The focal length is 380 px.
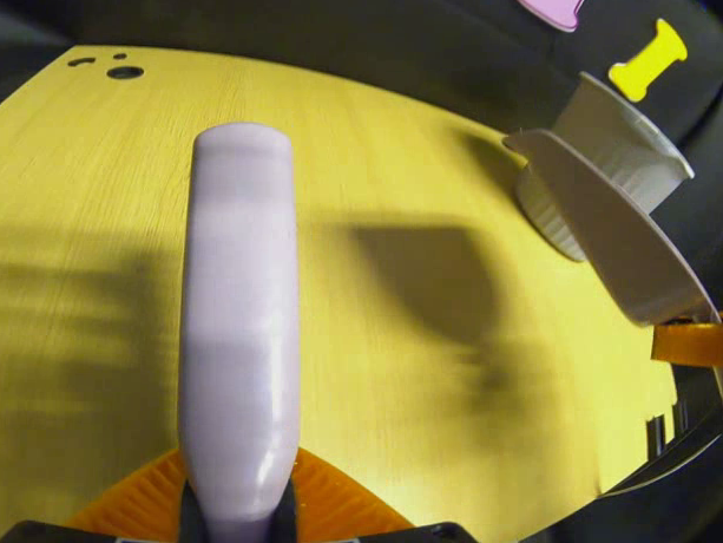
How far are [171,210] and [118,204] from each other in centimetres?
4.5

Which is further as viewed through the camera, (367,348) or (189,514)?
(367,348)

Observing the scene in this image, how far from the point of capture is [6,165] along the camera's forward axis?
0.215 metres

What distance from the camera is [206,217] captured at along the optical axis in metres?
0.116

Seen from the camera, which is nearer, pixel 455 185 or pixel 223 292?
pixel 223 292

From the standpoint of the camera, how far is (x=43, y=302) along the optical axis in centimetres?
17.8

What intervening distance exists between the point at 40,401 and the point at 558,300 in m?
0.514

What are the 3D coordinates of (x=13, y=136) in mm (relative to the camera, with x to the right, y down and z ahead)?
(-333, -166, 235)

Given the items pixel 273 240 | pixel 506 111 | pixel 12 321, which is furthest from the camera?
pixel 506 111

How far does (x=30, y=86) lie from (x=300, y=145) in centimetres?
36.9

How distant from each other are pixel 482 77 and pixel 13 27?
75.3 cm

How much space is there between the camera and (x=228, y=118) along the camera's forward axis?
0.366 metres

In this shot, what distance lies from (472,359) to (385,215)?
0.561 ft

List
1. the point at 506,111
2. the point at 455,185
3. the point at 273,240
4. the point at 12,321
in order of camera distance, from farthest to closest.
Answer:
the point at 506,111, the point at 455,185, the point at 12,321, the point at 273,240

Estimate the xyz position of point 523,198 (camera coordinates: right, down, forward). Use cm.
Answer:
(24.3, -11.4, 50.7)

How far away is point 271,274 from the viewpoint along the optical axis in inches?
4.57

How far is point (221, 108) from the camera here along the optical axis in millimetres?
375

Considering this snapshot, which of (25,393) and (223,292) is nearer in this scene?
(223,292)

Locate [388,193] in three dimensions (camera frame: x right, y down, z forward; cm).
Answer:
(3.2, -9.2, 39.1)

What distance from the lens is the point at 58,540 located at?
0.043m

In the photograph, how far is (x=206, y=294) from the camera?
0.107 meters

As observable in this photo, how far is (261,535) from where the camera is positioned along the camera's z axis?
0.287ft

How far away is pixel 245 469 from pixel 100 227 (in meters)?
0.235
